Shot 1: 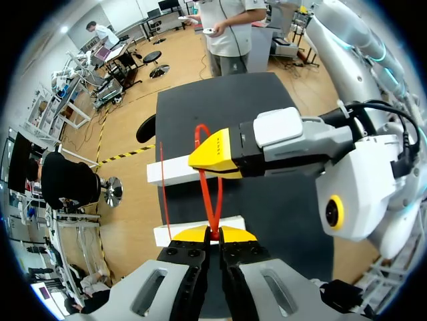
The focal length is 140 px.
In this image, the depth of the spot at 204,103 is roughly 62.1 cm.
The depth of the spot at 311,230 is 42.6 cm.
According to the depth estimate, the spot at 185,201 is 50.9 cm from the camera.
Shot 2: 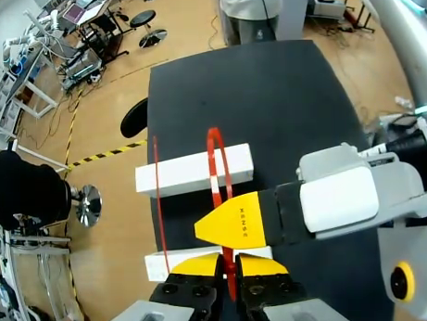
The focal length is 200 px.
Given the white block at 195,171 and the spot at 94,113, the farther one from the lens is the spot at 94,113.
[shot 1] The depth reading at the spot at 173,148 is 57.1 cm.
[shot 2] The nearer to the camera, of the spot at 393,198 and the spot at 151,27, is the spot at 393,198.
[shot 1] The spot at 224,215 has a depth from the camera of 48.5 cm.
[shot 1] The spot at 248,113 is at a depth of 58.6 cm.
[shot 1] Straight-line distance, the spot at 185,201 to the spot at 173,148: 22.4 cm.
